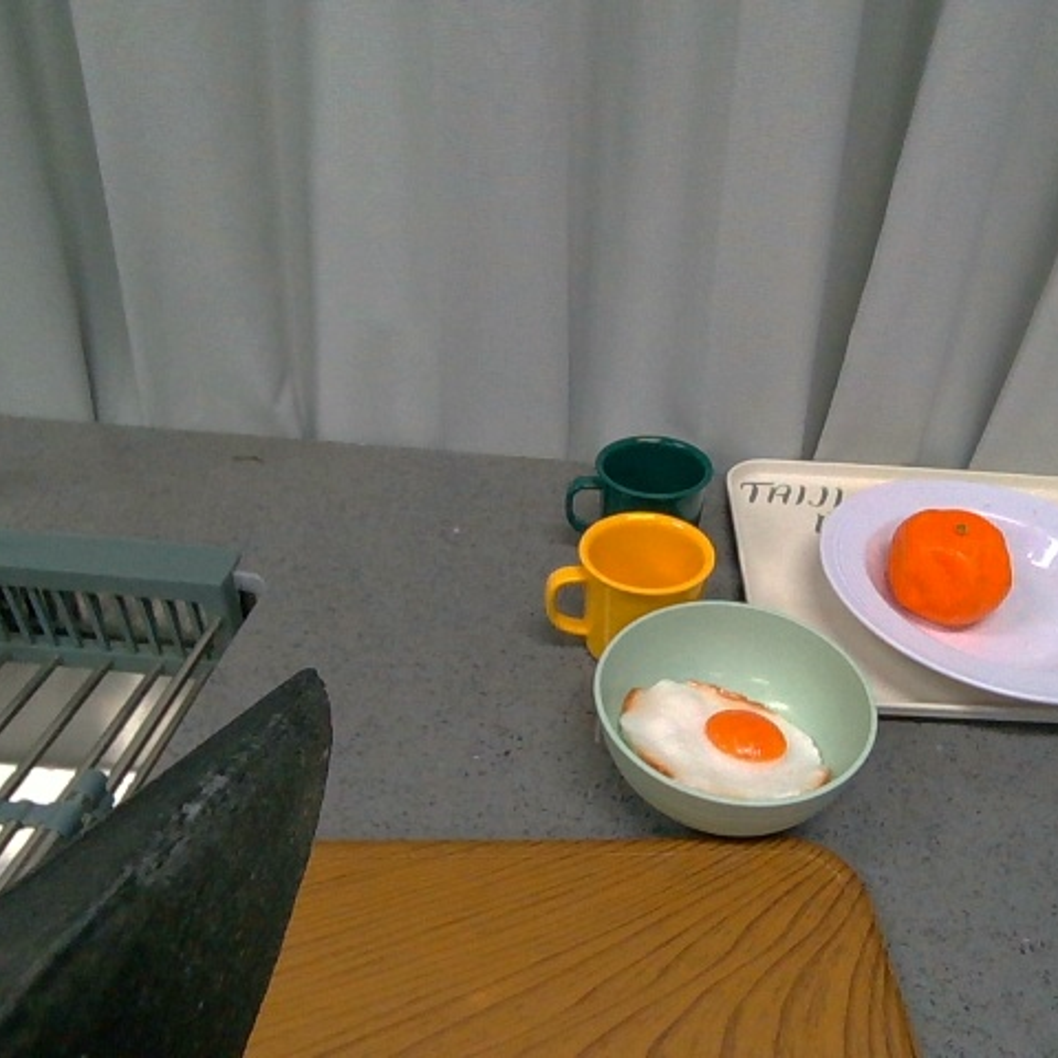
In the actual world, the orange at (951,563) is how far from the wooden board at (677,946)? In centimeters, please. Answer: about 29.1 centimeters
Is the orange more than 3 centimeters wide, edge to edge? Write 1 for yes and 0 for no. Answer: 1
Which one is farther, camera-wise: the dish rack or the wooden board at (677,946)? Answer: the dish rack
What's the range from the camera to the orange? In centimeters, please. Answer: about 52.9 centimeters
